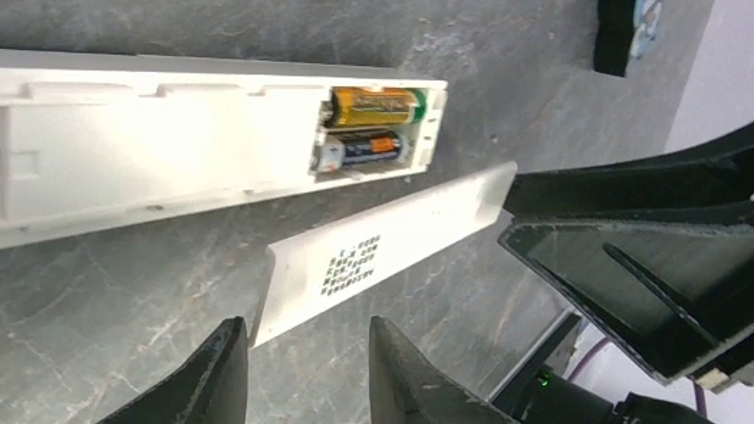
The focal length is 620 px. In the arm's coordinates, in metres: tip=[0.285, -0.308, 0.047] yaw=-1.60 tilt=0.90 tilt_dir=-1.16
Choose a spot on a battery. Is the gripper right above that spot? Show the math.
Battery: at (362, 107)
Going straight down, the gripper lands at: (289, 319)
Gap right in the picture ~ 0.039 m
Gap up in the picture ~ 0.042 m
Picture right, in the arm's axes = (cos(yaw), sin(yaw)) = (cos(-1.60), sin(-1.60)) = (-0.029, -1.000)
Picture up, in the arm's axes = (-sin(yaw), cos(yaw)) = (1.000, -0.029)
Move = gap right * picture right + gap up * picture up = 0.039 * (-0.029, -1.000) + 0.042 * (1.000, -0.029) = (0.041, -0.040) m
New position = tip + move = (0.285, -0.308) + (0.041, -0.040) = (0.326, -0.348) m
Length of the move = sqrt(0.041**2 + (-0.040)**2) = 0.057 m
Lined up (within 0.02 m)? 0.057 >= 0.02, so no
